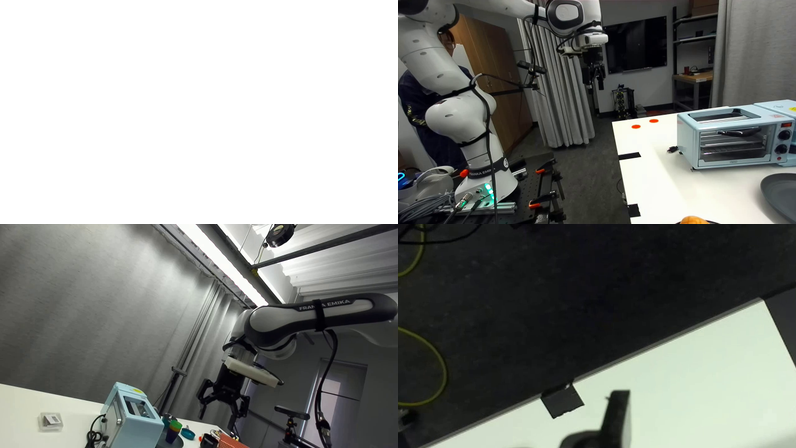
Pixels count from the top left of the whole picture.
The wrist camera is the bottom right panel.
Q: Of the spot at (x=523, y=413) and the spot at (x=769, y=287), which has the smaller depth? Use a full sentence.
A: Of the spot at (x=769, y=287) and the spot at (x=523, y=413), the one nearer the lens is the spot at (x=523, y=413).
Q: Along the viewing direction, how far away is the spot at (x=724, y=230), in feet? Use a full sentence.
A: From the look of it, the spot at (x=724, y=230) is 4.2 feet from the camera.
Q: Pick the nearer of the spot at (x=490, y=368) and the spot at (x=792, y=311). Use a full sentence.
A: Measured from the camera, the closer of the spot at (x=490, y=368) and the spot at (x=792, y=311) is the spot at (x=792, y=311).
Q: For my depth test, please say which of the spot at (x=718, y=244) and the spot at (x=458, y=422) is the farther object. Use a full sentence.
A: Of the pair the spot at (x=718, y=244) and the spot at (x=458, y=422), the one farther out is the spot at (x=458, y=422).
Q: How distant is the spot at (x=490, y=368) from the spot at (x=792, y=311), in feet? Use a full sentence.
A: A string stretched from the spot at (x=792, y=311) to the spot at (x=490, y=368) would measure 3.9 feet.
